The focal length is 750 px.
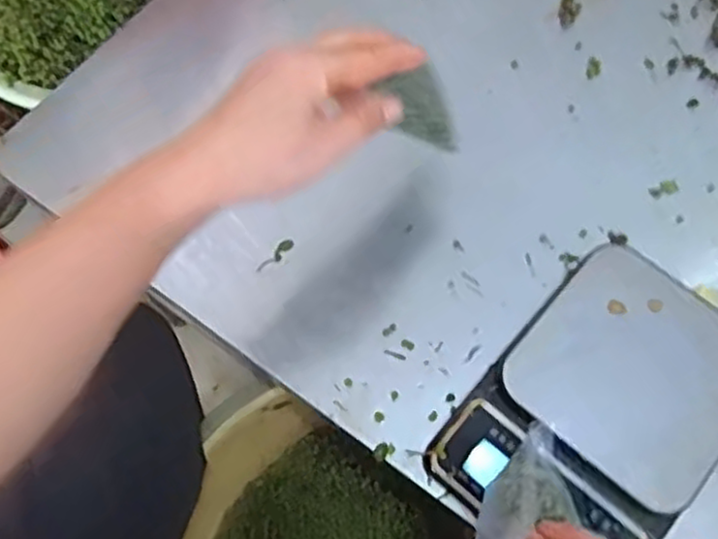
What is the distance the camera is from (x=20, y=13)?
0.759m

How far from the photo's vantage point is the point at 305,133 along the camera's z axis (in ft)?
1.304

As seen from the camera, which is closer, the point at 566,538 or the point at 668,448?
the point at 566,538

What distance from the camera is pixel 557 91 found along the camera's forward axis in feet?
2.120

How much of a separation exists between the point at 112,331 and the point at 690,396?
0.365 meters

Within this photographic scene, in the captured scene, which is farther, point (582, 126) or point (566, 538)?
point (582, 126)

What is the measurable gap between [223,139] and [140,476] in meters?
0.313

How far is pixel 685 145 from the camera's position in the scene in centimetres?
62.2

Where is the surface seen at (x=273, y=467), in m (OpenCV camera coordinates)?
(-0.082, 0.192, 0.730)

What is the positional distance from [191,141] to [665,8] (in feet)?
1.629

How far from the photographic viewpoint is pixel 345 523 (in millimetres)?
693

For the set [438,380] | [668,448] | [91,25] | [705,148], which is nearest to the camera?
[668,448]

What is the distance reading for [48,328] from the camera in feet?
1.250

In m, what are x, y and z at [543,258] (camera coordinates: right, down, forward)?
(0.146, -0.009, 0.587)

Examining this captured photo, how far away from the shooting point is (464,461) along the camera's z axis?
1.666 ft

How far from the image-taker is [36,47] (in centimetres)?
75.3

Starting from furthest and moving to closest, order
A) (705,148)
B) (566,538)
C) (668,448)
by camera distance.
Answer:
(705,148), (668,448), (566,538)

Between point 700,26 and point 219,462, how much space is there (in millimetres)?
582

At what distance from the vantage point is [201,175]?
38.9cm

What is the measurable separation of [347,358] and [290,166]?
20.2 cm

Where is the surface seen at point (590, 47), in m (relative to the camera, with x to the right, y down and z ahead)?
(0.208, -0.199, 0.662)

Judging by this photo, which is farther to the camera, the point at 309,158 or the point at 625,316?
the point at 625,316

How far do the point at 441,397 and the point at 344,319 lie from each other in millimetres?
101
